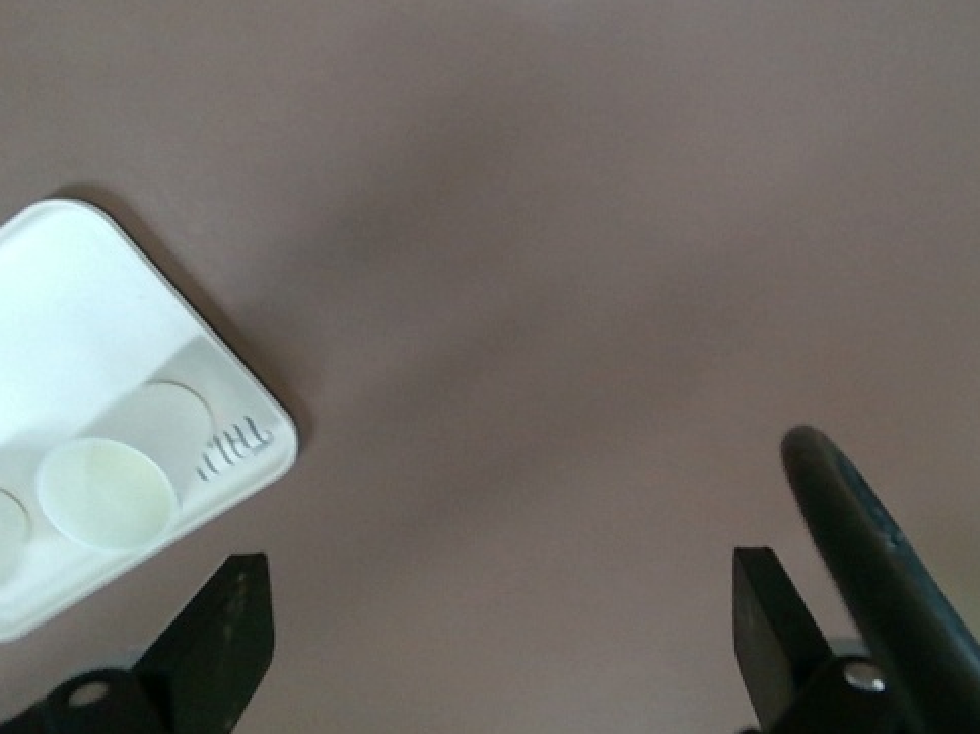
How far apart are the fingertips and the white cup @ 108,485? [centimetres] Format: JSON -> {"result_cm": 37.5}
